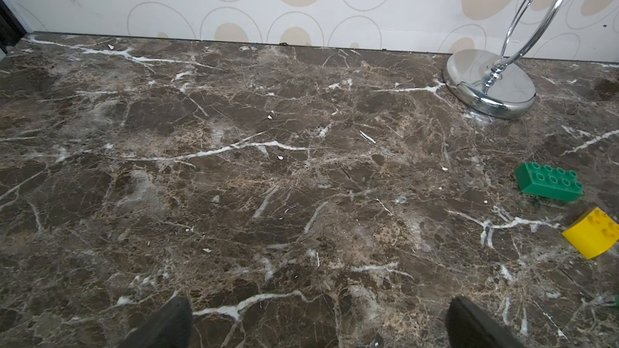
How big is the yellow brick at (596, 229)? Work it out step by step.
Actual span ≈ 5.0 cm
Edges: (577, 249), (609, 217)
Span in pixels = √((609 - 577)² + (249 - 217)²) = 45 px
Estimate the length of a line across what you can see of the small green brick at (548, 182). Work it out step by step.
Actual span ≈ 3.7 cm
Edges: (546, 197), (552, 167)
Span in pixels = √((552 - 546)² + (197 - 167)²) = 31 px
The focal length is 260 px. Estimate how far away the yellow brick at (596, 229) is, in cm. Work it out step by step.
Distance from the camera = focal length · actual span / span in pixels = 260 · 5.0 / 45 = 28.9 cm
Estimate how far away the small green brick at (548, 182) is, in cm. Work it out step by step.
Distance from the camera = focal length · actual span / span in pixels = 260 · 3.7 / 31 = 31.0 cm
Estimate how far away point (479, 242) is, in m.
0.274
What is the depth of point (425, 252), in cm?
26.1
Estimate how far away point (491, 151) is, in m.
0.354
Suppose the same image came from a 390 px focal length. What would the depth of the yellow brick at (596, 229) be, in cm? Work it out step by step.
Distance from the camera = focal length · actual span / span in pixels = 390 · 5.0 / 45 = 43.3 cm
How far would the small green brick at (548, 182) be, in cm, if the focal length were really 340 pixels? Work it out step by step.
Distance from the camera = focal length · actual span / span in pixels = 340 · 3.7 / 31 = 40.6 cm
